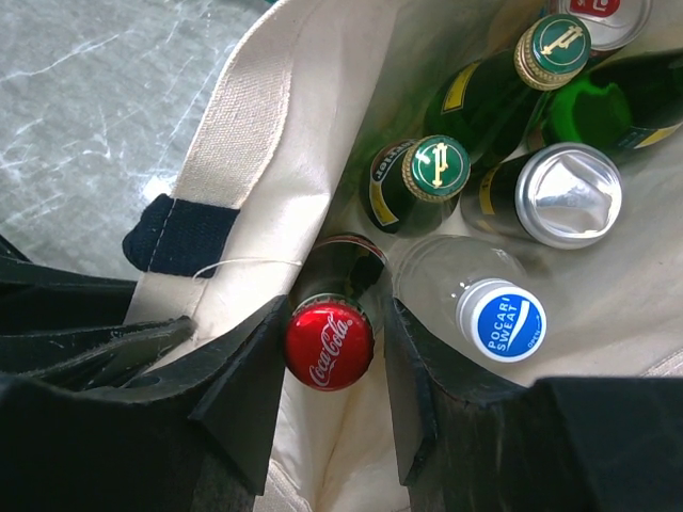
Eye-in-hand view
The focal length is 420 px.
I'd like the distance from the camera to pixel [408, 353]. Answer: It's roughly 0.092m from the lens.
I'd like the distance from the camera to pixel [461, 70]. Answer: It's roughly 0.254m from the lens.
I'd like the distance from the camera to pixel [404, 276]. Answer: It's roughly 0.235m from the lens.
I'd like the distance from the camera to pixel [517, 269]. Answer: It's roughly 0.201m from the lens.
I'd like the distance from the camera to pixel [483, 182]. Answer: It's roughly 0.291m from the lens.
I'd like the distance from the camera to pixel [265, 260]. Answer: It's roughly 0.176m from the lens.
